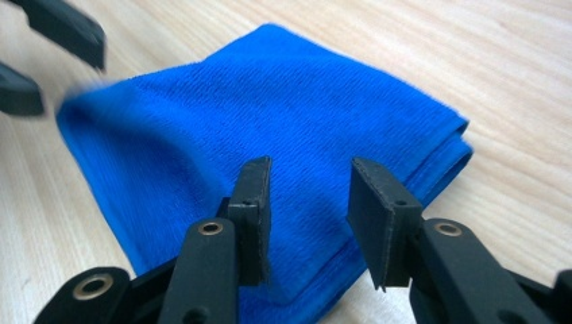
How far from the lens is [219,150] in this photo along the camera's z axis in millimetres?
140

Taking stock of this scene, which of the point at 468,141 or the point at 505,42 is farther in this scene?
the point at 505,42

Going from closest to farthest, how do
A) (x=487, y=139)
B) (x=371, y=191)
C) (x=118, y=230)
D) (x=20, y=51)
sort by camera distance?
(x=371, y=191), (x=118, y=230), (x=487, y=139), (x=20, y=51)

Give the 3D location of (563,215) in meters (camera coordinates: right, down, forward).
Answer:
(0.127, 0.025, 0.133)

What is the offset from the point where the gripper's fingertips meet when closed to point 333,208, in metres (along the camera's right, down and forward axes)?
(0.010, 0.012, 0.002)

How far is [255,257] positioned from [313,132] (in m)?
0.08

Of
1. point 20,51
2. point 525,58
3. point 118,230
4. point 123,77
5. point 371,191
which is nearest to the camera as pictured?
point 371,191

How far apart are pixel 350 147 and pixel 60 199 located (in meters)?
0.16

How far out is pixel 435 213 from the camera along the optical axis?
13.9 cm

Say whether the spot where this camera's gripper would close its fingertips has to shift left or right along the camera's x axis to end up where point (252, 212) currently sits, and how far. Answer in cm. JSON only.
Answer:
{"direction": "left", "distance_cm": 1.7}

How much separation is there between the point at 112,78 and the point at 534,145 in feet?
0.90

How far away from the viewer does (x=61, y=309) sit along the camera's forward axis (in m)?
0.05

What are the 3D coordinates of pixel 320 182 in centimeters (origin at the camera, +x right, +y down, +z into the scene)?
(1.5, 0.9, 12.3)

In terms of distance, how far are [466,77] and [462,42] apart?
0.119 feet

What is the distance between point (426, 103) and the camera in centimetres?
13.9

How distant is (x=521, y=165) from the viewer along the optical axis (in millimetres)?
149

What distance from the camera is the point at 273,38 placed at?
19.5cm

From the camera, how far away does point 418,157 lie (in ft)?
0.38

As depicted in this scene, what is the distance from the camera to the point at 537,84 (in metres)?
0.18

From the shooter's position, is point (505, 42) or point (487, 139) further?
point (505, 42)

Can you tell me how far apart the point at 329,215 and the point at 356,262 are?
21mm

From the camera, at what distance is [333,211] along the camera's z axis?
0.11 m

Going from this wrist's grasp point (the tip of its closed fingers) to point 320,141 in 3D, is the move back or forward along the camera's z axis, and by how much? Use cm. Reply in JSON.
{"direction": "forward", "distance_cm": 2.4}

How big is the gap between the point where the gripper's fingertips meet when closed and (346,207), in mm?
19

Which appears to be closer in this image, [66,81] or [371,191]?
[371,191]

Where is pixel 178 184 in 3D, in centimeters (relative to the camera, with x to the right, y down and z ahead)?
(-4.7, 1.0, 13.0)

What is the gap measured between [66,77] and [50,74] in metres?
0.02
